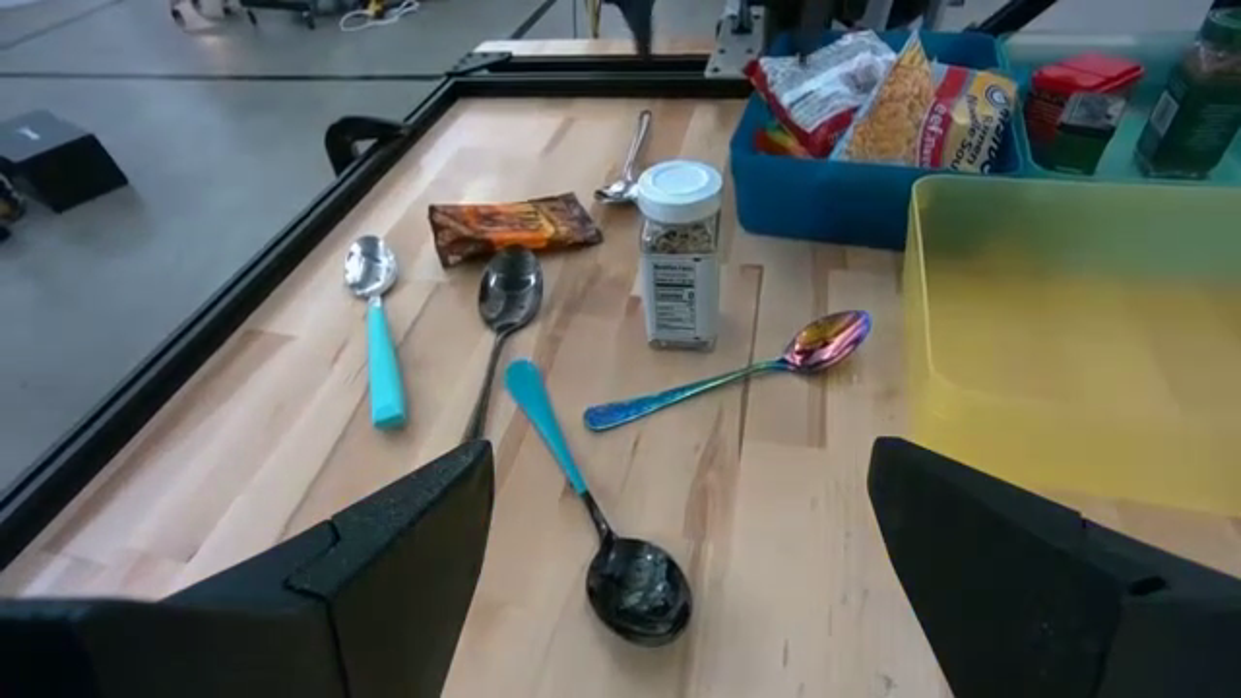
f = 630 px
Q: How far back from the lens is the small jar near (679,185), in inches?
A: Somewhere near 12.8in.
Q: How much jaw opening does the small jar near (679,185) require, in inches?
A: Looks like 1.6in.
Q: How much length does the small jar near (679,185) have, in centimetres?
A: Looks like 11.0cm.
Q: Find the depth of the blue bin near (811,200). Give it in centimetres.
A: Depth: 43.4cm.
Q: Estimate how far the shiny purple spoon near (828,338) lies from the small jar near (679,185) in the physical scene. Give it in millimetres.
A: ~125mm
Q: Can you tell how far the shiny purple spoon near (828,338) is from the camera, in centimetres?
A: That's 36.4cm.
